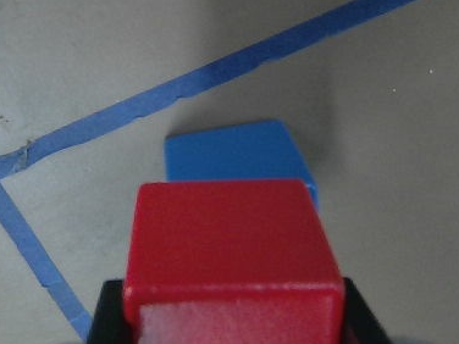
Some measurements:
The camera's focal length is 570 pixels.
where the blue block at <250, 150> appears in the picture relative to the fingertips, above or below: Above.
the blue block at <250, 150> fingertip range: 6.5cm.
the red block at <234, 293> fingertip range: 3.0cm.
